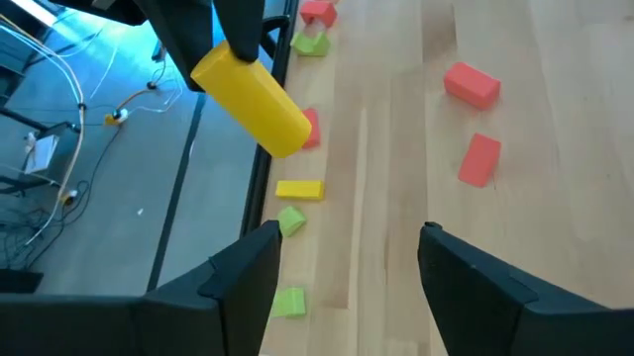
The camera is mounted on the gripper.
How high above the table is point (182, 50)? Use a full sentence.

Relative to the table, the height of point (182, 50) is 30.7 cm.

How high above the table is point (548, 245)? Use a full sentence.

Point (548, 245) is 0.0 cm above the table.

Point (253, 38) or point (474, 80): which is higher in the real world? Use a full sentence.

The one that's higher is point (253, 38).

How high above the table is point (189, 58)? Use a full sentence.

Point (189, 58) is 30.3 cm above the table.

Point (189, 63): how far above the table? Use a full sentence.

Point (189, 63) is 30.2 cm above the table.

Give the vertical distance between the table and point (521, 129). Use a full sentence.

Point (521, 129) is 0.0 cm above the table.

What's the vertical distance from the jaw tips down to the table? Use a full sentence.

The fingertips are 28.2 cm off the table.

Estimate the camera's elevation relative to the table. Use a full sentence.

The camera is 38.4 cm above the table.

